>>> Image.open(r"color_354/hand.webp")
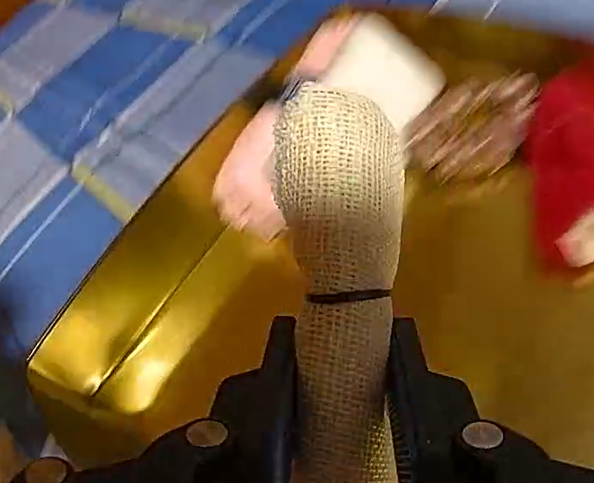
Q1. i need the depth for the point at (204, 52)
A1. about 40.5 centimeters

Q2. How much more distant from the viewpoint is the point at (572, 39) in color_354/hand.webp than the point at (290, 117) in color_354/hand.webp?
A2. about 10.6 centimeters

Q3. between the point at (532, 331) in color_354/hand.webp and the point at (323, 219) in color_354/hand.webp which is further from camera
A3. the point at (532, 331) in color_354/hand.webp

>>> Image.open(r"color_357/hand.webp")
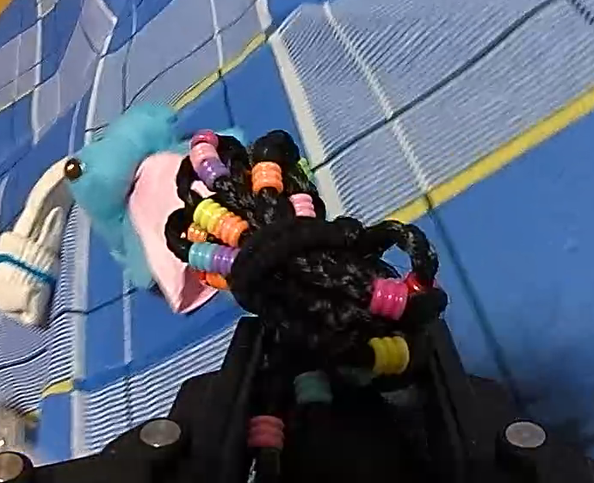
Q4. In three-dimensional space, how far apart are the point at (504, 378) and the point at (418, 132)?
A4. about 10.6 centimeters

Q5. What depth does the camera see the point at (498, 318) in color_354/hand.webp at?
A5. about 20.9 centimeters

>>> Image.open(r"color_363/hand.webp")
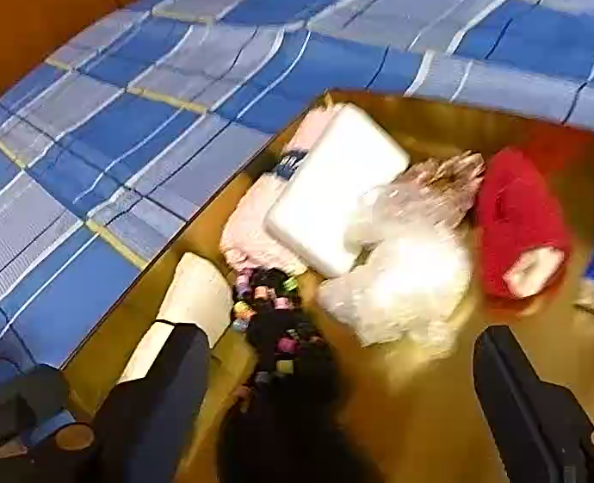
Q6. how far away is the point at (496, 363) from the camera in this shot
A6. about 10.1 centimeters

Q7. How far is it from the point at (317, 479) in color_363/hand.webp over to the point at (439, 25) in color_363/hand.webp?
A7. about 42.3 centimeters

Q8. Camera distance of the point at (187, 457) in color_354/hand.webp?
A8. about 7.6 centimeters

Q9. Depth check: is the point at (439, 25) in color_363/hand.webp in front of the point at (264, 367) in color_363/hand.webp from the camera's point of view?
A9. no

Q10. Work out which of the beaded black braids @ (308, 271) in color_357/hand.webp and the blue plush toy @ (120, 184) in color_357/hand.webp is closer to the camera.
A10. the beaded black braids

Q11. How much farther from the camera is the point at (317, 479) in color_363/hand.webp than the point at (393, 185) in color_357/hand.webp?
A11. 3.3 centimeters

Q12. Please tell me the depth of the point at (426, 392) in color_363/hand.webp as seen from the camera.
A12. about 25.2 centimeters

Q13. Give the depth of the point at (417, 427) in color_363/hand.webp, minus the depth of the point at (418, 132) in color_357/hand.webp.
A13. 3.4 centimeters

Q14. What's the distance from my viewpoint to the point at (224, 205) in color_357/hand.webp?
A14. about 12.2 centimeters

